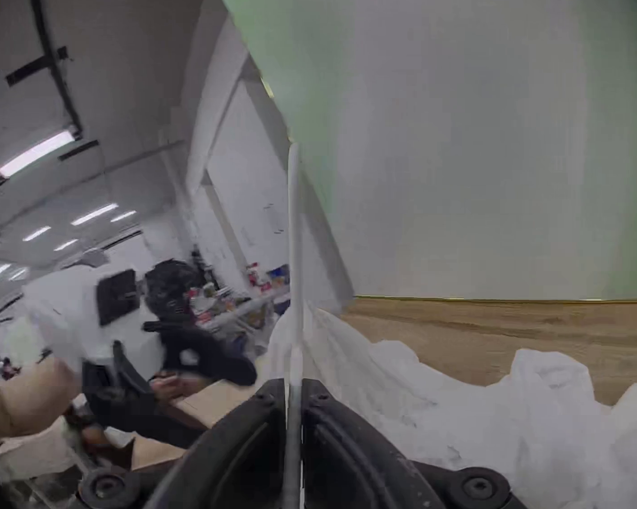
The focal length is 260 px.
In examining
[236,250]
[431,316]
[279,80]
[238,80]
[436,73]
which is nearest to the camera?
[436,73]

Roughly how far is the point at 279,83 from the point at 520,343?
2.643 ft

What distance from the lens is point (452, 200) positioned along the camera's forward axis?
1.356ft

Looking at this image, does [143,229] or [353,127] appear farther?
[143,229]

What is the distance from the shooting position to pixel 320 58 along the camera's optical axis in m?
0.49

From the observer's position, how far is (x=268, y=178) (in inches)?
80.91

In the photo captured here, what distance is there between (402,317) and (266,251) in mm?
2382

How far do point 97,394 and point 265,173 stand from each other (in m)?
2.14

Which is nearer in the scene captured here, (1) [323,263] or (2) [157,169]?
(1) [323,263]

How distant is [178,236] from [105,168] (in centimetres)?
239.2

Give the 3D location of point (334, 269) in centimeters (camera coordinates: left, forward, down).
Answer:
(-12.0, 195.7, 11.6)

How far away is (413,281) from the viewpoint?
554mm

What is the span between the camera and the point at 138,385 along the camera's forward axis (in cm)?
12.5

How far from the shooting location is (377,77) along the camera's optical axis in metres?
0.42

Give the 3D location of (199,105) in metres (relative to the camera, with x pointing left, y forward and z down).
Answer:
(1.473, 2.704, -1.947)

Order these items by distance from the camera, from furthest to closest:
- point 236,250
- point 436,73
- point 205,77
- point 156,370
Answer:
point 236,250, point 205,77, point 436,73, point 156,370

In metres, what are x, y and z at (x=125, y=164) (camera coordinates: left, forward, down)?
(4.141, 4.321, -2.075)

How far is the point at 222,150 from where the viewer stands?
2.62 meters

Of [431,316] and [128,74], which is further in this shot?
[128,74]

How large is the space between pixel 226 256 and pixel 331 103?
13.581 feet

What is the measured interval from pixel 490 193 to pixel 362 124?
0.951ft

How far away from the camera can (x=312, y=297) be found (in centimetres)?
230.1

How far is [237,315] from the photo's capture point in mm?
1180
